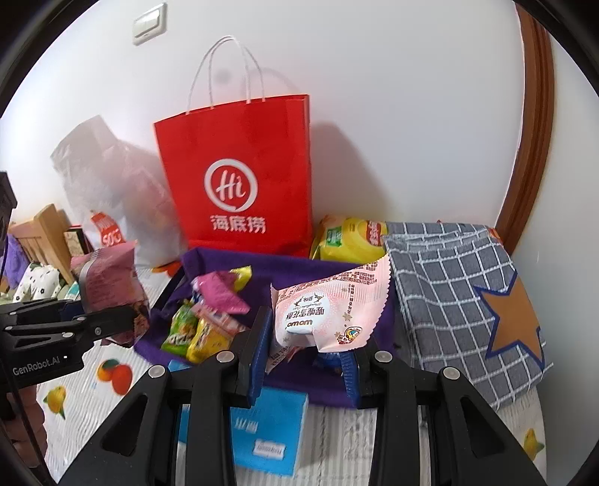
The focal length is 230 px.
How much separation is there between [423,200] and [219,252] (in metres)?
0.408

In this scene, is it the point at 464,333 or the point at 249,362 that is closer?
the point at 249,362

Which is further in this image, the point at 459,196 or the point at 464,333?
the point at 459,196

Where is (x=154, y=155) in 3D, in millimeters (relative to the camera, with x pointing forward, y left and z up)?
(394, 329, 218)

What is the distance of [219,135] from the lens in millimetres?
259

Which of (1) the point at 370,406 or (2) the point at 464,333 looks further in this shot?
(2) the point at 464,333

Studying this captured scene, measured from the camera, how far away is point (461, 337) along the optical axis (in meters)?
0.249

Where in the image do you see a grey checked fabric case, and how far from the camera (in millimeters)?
(464, 310), 283 millimeters

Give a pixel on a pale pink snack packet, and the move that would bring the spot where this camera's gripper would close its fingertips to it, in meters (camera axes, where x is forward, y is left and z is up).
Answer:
(329, 310), offset (-0.037, -0.009, 0.014)

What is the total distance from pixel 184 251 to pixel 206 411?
16.83 inches

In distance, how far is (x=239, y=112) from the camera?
236 mm

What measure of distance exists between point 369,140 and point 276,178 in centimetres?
19.7

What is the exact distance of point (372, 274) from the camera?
0.339ft

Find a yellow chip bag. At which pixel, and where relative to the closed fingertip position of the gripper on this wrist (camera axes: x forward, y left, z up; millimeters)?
[348, 239], offset (258, -74, 62)

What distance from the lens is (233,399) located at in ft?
0.219

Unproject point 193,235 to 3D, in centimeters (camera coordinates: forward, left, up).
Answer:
(38.2, 20.0, 3.5)

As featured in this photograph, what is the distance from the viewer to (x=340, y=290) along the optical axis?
10.0 cm

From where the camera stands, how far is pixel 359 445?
18.2 cm

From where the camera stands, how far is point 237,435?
15.0 centimetres

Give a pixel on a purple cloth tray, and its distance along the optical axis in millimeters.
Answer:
[299, 265], 367 millimeters

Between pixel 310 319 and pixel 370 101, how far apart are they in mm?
382
